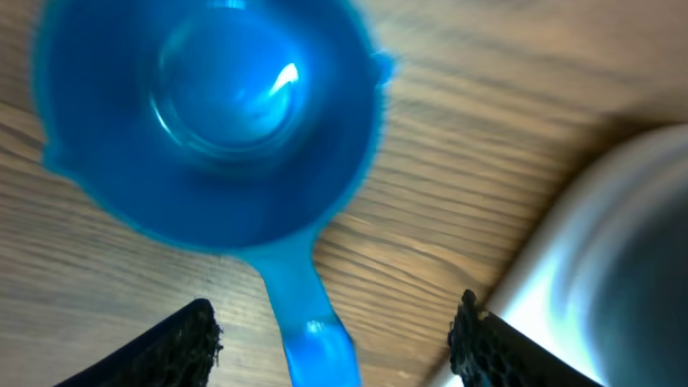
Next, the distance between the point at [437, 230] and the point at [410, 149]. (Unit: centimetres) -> It's about 5 cm.
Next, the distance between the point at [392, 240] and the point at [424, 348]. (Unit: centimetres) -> It's about 8 cm.
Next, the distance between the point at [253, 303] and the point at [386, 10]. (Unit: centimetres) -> It's about 14 cm.
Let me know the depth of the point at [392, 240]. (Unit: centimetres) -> About 18 cm.
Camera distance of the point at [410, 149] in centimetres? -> Somewhere near 16 cm.
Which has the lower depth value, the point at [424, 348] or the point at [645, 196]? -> The point at [645, 196].
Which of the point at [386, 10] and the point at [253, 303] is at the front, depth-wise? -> the point at [386, 10]
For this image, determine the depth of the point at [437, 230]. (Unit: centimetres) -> Close to 18 cm.
